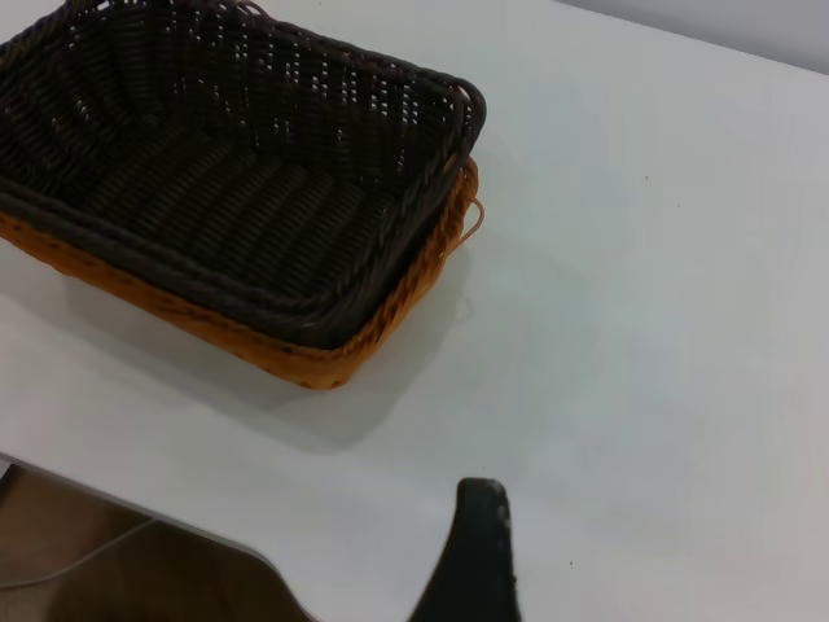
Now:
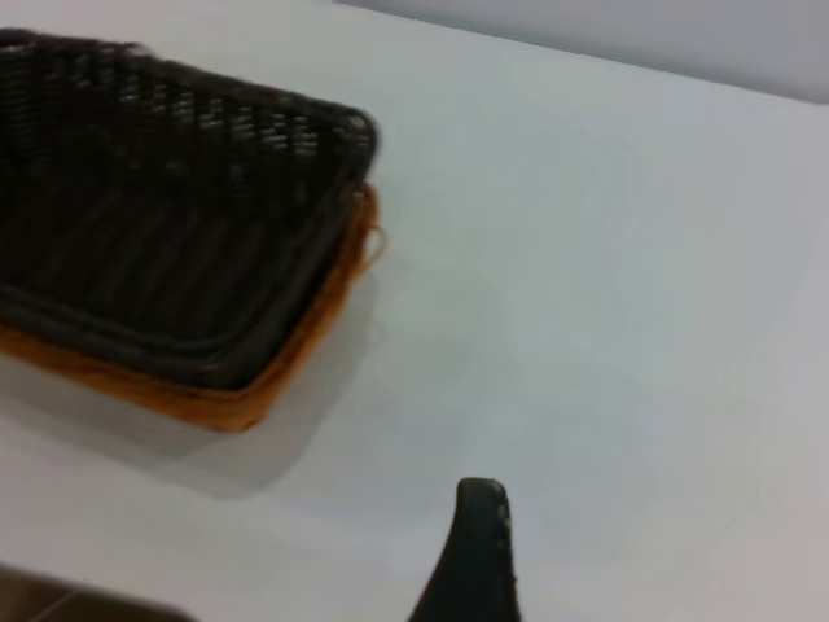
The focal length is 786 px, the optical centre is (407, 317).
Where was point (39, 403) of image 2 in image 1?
[138, 346]
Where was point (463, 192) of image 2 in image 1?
[561, 171]
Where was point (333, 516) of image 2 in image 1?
[410, 482]
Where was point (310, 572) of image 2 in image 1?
[384, 533]
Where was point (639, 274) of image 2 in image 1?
[739, 268]
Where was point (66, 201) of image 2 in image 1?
[173, 154]
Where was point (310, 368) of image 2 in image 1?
[396, 336]
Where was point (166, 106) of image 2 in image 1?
[273, 67]
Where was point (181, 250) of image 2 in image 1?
[280, 210]
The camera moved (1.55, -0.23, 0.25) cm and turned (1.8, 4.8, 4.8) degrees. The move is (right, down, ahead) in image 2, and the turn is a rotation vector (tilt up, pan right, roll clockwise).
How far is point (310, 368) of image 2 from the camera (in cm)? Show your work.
In image 1: (396, 336)
Lens distortion: small
Corrected for the turn = (396, 336) rotated by (-1.8, -4.8, -4.8) degrees = (333, 364)
Parallax in x = 333 - 310 = 23 px
Pixels from centre = 333 - 407 = -74 px
Depth = (focal length * move right - pixels from centre * move ahead) / parallax = (786 * 1.55 - (-74) * 0.25) / 23 = (1218.3 - (-18.5)) / 23 = 1236.8 / 23 = 53.8 cm
